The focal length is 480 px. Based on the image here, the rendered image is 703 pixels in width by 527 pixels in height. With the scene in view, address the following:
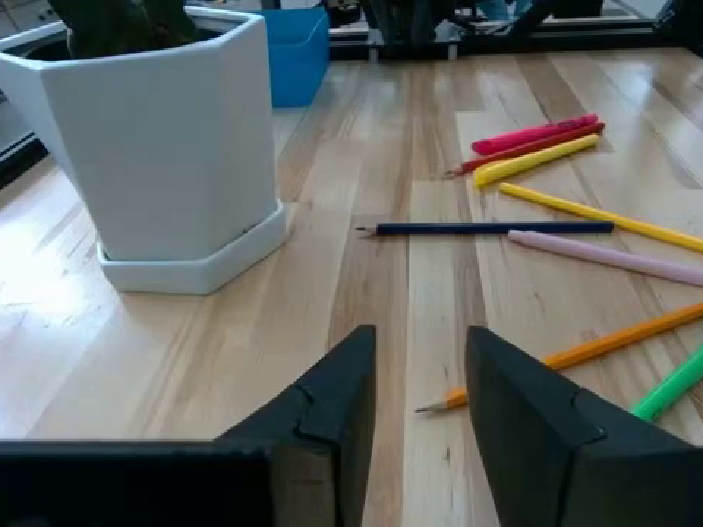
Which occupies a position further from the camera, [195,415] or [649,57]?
[649,57]

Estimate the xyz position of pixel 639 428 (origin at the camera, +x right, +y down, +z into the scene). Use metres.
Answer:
(0.039, 0.022, 0.061)

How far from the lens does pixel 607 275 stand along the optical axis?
0.281 m

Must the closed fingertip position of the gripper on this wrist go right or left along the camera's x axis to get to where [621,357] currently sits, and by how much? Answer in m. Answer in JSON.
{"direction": "right", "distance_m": 0.121}

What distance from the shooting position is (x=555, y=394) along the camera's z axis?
0.071m

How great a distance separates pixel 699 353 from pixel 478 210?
171 millimetres

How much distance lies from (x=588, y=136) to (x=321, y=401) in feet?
1.386

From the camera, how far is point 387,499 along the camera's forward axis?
19.3cm

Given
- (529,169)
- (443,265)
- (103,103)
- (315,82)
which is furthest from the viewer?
(315,82)

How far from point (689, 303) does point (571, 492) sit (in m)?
0.257

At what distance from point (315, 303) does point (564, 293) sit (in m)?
0.148

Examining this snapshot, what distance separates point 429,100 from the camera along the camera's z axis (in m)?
0.528

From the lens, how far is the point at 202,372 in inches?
10.04

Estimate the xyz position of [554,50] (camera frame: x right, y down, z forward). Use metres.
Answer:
(0.281, -0.295, 0.635)

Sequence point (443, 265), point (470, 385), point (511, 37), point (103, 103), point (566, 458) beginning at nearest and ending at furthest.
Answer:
point (566, 458) < point (470, 385) < point (103, 103) < point (443, 265) < point (511, 37)

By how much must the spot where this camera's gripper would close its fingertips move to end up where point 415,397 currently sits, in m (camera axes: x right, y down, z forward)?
(0.013, 0.045, 0.121)

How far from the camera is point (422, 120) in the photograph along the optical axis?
19.13 inches

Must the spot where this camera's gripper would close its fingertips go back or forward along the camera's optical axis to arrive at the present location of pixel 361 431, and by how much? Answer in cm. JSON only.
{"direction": "back", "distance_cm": 3.3}

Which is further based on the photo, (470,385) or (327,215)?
(327,215)

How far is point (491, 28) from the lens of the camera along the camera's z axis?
2.113ft

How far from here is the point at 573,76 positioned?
549 mm

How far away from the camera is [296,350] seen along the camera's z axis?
261 millimetres

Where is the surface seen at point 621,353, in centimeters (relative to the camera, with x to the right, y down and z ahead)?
(14.0, 4.7, 23.5)

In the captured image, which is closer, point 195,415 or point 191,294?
point 195,415

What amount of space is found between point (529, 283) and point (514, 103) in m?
0.297

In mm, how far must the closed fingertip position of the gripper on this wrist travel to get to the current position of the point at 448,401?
125

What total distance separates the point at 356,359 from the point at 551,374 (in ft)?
0.112
